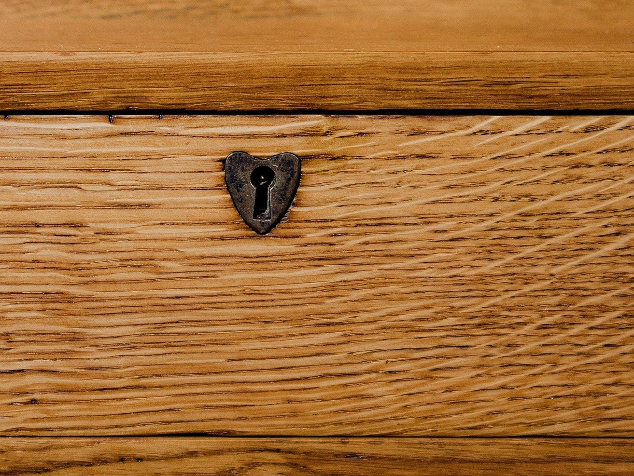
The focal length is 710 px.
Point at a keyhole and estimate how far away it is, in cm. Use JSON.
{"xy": [262, 191], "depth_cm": 28.1}
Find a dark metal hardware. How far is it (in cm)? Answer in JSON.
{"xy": [263, 187], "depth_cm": 28.1}
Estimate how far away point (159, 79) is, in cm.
27.7
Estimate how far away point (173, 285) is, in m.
0.284
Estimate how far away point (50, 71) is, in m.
0.276
